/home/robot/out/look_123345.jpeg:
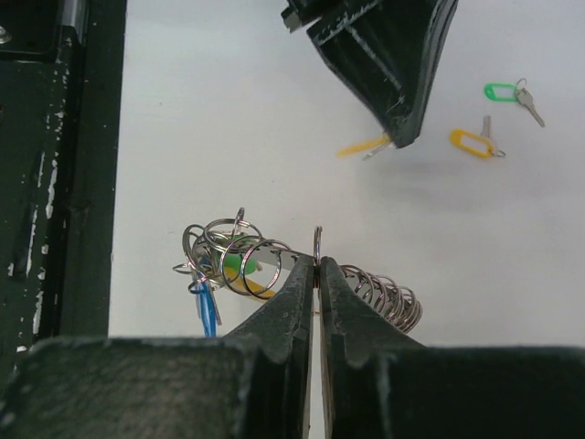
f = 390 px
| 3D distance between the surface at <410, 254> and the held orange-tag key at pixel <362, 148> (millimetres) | 110 |
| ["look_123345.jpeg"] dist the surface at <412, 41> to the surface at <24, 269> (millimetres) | 279 |
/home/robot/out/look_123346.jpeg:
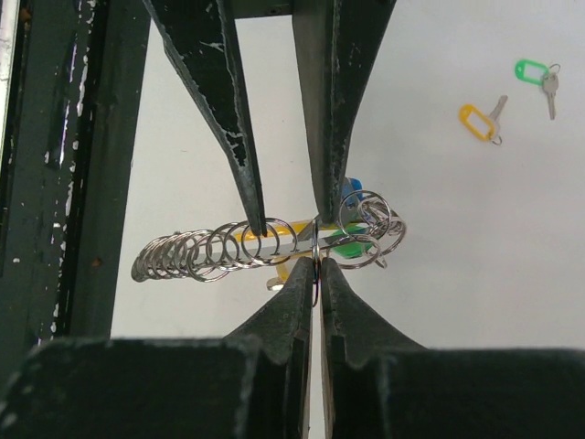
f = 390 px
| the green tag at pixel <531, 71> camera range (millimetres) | 430 |
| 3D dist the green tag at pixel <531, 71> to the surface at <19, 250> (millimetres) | 535 |
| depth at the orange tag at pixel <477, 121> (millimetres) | 417 |
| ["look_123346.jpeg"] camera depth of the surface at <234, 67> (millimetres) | 101 |
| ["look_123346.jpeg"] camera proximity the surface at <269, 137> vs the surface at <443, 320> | surface at <269, 137> |
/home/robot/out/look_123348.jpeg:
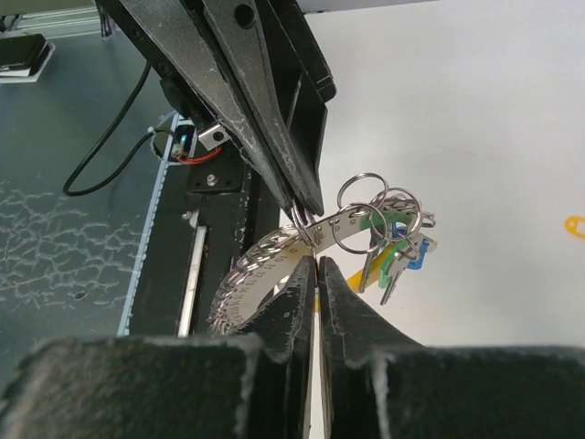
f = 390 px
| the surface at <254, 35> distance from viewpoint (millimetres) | 154 |
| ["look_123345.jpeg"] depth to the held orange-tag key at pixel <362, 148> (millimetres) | 368 |
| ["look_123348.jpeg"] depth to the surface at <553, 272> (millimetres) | 374 |
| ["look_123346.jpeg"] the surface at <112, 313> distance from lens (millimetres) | 347 |
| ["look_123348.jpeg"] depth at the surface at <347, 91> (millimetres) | 542 |
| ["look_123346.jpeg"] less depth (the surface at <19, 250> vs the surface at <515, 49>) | surface at <19, 250> |
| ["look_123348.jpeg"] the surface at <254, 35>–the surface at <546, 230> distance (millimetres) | 382 |
